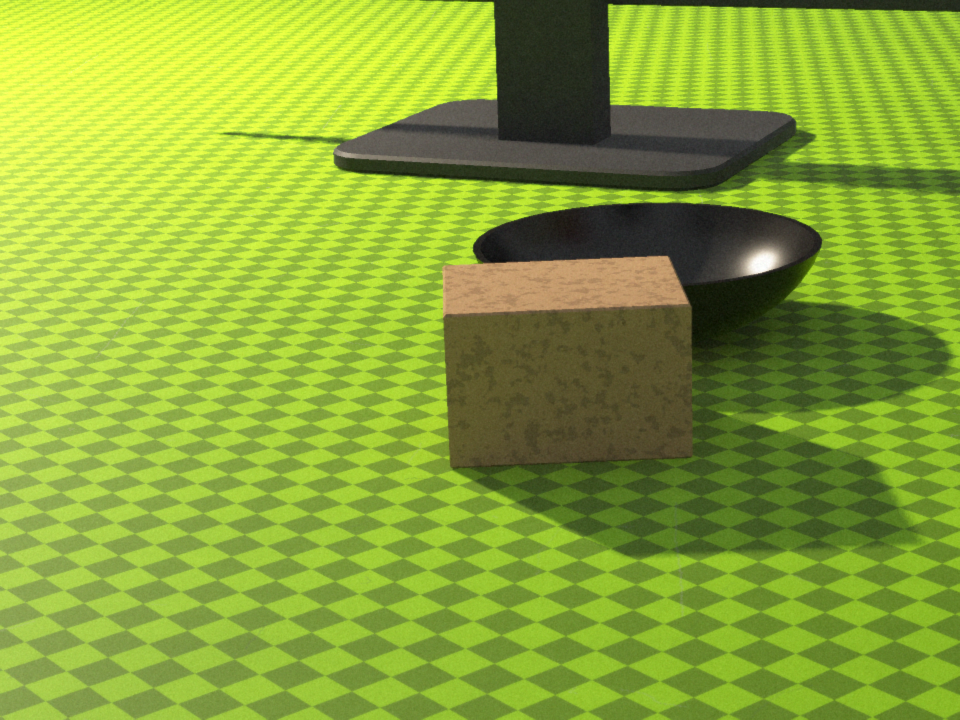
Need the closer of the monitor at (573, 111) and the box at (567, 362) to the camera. box
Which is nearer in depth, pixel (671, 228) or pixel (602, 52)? pixel (671, 228)
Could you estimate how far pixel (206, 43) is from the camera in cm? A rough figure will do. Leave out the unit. 156
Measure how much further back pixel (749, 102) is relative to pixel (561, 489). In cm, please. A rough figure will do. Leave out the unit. 61
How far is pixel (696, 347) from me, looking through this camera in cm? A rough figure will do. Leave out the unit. 75
